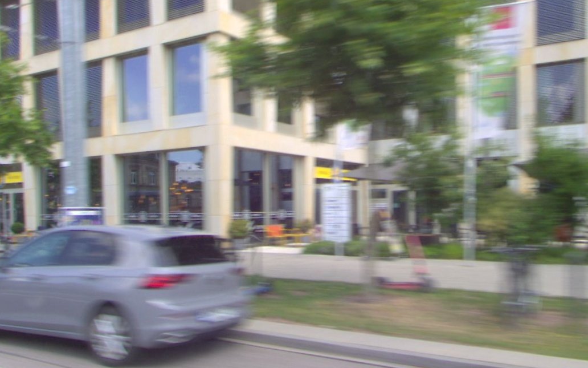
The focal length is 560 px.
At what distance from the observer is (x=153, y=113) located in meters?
21.6

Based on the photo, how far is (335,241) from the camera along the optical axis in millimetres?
17592

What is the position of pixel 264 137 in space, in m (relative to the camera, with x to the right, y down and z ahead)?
(-1.12, -1.68, 21.24)

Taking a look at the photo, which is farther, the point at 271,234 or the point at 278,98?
the point at 271,234

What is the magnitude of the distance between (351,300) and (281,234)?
11.8 meters

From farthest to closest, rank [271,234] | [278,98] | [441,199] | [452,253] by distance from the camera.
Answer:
[271,234]
[441,199]
[452,253]
[278,98]

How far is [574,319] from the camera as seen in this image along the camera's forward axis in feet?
23.6

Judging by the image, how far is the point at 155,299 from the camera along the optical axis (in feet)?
18.6

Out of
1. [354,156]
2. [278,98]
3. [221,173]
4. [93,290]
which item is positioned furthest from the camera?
[354,156]

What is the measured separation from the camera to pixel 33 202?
25.5m

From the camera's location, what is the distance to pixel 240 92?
905cm

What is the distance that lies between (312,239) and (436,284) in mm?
10721

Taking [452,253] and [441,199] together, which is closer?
[452,253]

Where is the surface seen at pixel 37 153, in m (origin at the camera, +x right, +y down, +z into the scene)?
(-7.99, -0.90, 17.87)

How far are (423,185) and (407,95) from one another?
23.7ft

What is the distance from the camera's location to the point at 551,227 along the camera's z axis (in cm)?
1359

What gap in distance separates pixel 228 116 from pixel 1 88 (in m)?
6.88

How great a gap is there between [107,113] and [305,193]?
8500 millimetres

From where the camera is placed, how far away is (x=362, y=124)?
10.0m

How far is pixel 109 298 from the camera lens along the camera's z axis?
587 centimetres

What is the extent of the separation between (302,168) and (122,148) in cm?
724

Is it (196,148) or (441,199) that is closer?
(441,199)

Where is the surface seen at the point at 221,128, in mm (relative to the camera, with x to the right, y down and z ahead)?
(-2444, -1808, 19319)
